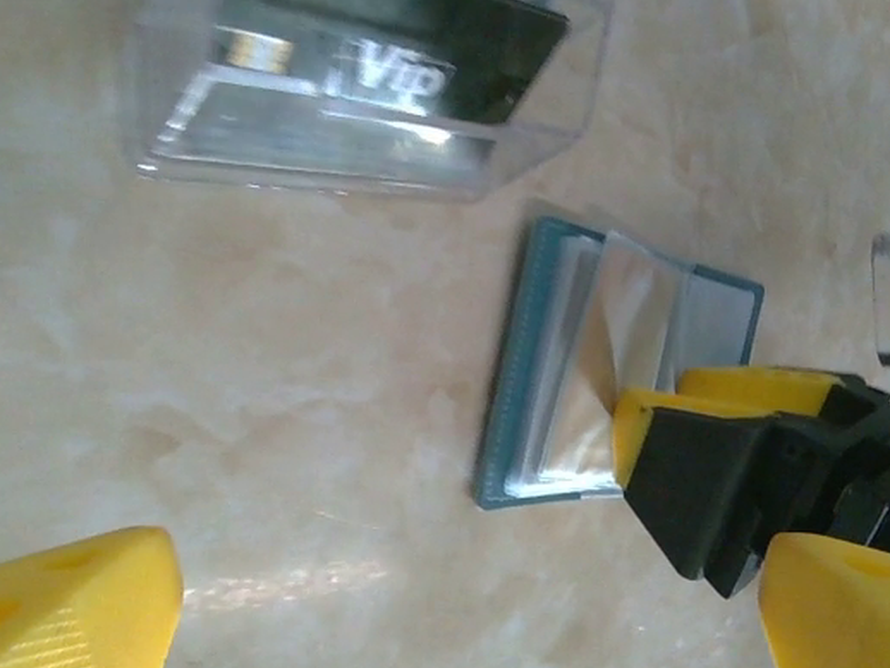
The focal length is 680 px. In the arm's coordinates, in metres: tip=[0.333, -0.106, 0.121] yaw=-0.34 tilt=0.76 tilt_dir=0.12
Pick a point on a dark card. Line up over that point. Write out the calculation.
Dark card: pixel (409, 30)
Where the gripper would land: (202, 404)
Gap right in the image ≈ 0.037 m
Gap up in the image ≈ 0.090 m
Image right, in the arm's axes = (cos(yaw), sin(yaw)) = (cos(-0.34), sin(-0.34)) = (0.943, -0.333)
Image up, in the arm's axes = (-sin(yaw), cos(yaw)) = (0.333, 0.943)
Move = gap right × image right + gap up × image up = 0.037 × (0.943, -0.333) + 0.090 × (0.333, 0.943) = (0.065, 0.073) m
New position = tip + move = (0.333, -0.106) + (0.065, 0.073) = (0.398, -0.033) m
Distance to move = √(0.065² + 0.073²) = 0.098 m
Lined up to begin with (within 0.02 m)? 0.098 ≥ 0.02, so no
